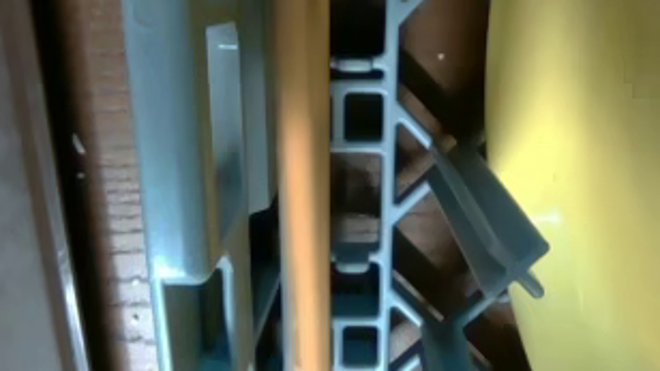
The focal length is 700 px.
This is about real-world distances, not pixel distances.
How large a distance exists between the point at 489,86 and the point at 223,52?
0.076 metres

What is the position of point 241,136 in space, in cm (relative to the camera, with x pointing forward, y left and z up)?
(13.9, 1.7, 0.9)

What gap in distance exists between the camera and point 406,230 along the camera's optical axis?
0.685 ft

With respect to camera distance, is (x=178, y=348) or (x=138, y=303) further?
(x=138, y=303)

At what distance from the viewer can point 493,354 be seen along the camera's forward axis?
219mm

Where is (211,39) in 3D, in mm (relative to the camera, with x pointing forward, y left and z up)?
(124, 20, 25)

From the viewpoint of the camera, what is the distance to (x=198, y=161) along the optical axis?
10.6 cm

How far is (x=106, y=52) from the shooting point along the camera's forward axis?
0.197 meters

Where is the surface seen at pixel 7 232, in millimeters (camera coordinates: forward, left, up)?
(210, 96, -14)

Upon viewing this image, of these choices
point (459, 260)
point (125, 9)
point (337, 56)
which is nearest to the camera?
point (125, 9)

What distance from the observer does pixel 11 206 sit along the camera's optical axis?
20.8 centimetres

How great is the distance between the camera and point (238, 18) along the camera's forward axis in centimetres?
13.5

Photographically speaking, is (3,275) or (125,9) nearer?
(125,9)

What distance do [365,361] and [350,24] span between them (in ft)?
0.317

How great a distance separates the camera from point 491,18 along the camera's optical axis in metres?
0.177

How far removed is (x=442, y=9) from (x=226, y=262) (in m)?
0.099

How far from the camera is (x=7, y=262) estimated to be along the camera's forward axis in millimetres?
212

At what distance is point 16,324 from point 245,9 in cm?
13.8

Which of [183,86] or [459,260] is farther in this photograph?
[459,260]

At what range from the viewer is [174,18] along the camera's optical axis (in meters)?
0.100

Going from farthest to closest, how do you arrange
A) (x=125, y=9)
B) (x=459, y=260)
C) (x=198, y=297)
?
(x=459, y=260)
(x=198, y=297)
(x=125, y=9)

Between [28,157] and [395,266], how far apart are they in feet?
0.364
